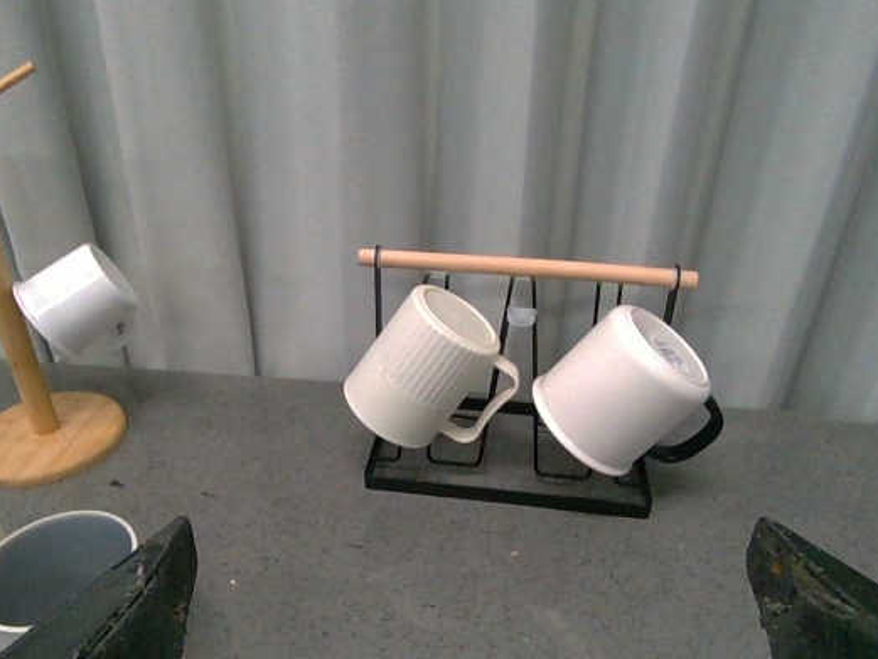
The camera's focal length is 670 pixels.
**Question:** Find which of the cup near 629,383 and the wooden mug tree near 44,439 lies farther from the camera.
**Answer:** the wooden mug tree

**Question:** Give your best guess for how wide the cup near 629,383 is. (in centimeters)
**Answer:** 10.9 cm

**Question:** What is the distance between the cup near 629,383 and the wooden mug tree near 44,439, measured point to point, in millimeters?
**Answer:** 488 mm

